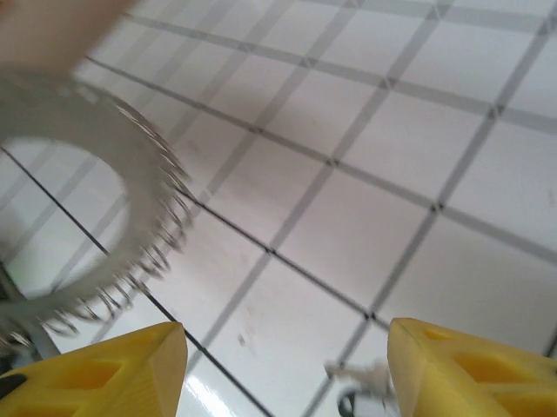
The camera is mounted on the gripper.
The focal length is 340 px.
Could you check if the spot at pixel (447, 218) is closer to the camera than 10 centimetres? No.
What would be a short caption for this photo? Gripper above a white surface with grid lines
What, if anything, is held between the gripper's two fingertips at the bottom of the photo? Nothing appears to be held between the fingertips.
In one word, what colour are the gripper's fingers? Yellow
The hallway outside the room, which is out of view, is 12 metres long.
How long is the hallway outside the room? 12 metres
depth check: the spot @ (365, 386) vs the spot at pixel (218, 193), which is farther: The spot at pixel (218, 193).
